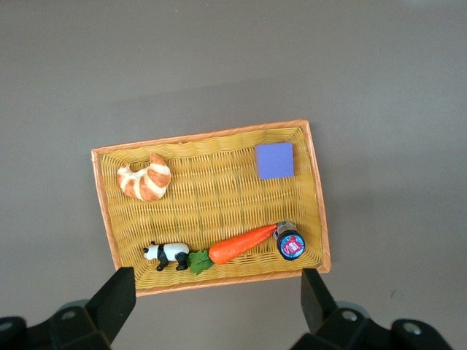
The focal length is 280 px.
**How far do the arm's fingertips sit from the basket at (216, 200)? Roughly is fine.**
Looks like 16 inches.

